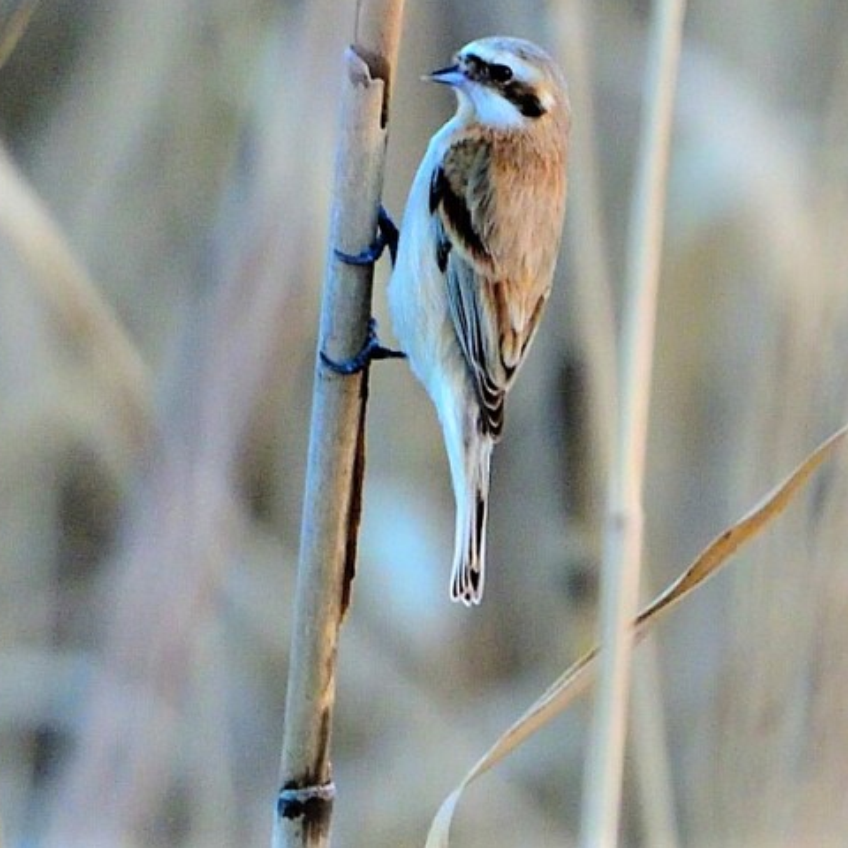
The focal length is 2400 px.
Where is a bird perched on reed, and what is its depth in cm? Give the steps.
Position in the image: (483, 260)
Endpoints: (449, 592), (504, 37)
Size in pixels = sqrt((504 - 449)^2 + (592 - 37)^2) = 558 px
Physical size ≈ 9.8 cm
Depth = focal length * physical size / size in pixels = 2400 * 9.8 / 558 = 42.2 cm
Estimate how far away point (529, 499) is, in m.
0.54
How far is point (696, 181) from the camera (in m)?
0.56
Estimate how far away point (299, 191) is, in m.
0.46
